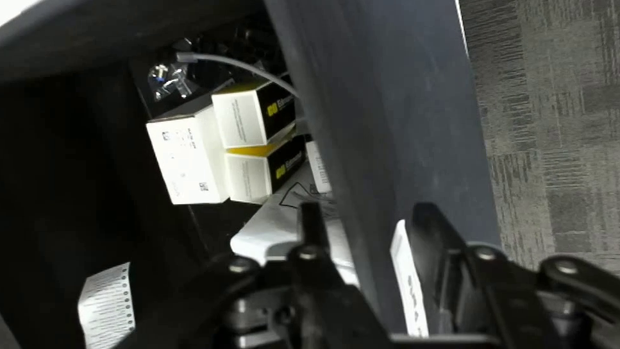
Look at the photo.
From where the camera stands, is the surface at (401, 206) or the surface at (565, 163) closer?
I'd say the surface at (401, 206).
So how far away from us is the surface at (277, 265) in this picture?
Close to 0.13 m.
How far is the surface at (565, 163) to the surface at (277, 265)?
1.37 m or so.
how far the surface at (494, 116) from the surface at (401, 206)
Roughly 1.25 m.
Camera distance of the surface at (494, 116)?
Maybe 1.34 m.
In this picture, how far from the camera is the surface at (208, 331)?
I'd say 0.10 m.
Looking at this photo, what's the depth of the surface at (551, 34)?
Its depth is about 1.21 m.
